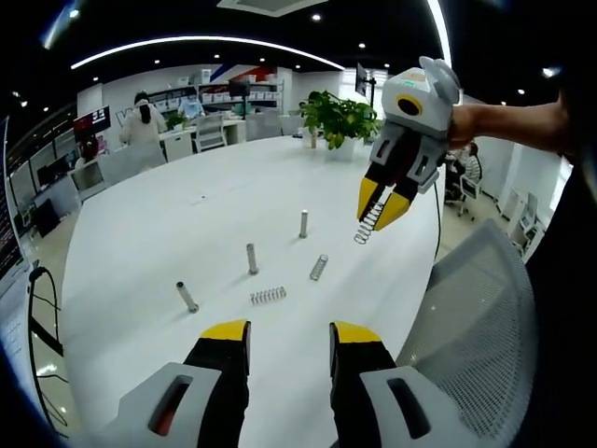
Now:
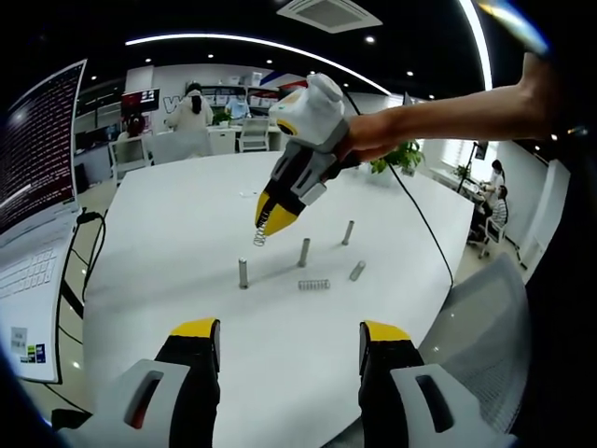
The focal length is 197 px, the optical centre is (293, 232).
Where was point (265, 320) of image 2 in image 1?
hidden
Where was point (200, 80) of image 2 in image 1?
[148, 88]
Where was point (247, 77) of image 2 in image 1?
[196, 75]
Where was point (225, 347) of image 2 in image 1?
hidden
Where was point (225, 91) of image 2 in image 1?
[176, 94]
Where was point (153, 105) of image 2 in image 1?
[105, 123]
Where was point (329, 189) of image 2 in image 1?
[285, 175]
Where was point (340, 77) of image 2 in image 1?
[290, 59]
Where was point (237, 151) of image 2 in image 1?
[194, 152]
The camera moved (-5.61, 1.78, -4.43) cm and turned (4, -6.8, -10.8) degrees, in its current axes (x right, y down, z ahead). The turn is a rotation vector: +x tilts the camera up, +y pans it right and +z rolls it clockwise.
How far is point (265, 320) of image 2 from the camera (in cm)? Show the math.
Match in image 1: hidden, so can't triangulate
Depth ≈ 25.9 cm
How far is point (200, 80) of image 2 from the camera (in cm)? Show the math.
Match in image 1: (148, 88)
Lens distortion: too large to triangulate
Depth ≈ 383.9 cm
